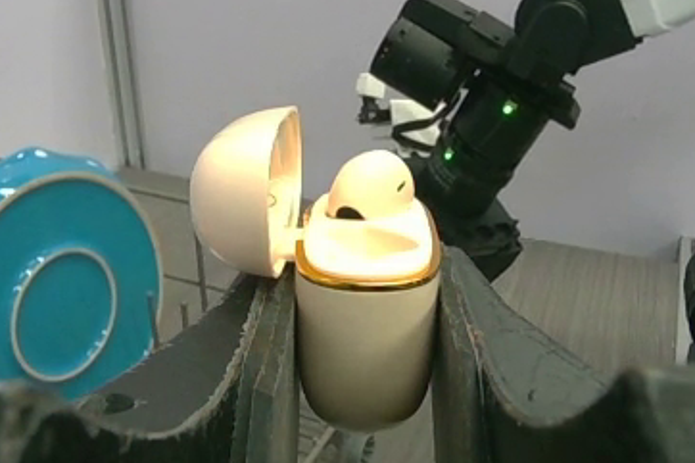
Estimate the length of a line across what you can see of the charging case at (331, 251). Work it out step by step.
Actual size ≈ 5.0 cm
Endpoints: (242, 117), (424, 392)
Apparent size = √((424 - 242)² + (392 - 117)²) = 330 px
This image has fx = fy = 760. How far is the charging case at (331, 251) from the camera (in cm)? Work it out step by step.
Distance = focal length × actual size / apparent size = 760 × 5.0 / 330 = 11.5 cm
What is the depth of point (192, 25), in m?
0.949
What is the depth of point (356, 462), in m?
0.498
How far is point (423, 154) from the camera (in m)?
0.564
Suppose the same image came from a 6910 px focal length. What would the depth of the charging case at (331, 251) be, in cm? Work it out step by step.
Distance = focal length × actual size / apparent size = 6910 × 5.0 / 330 = 104.7 cm
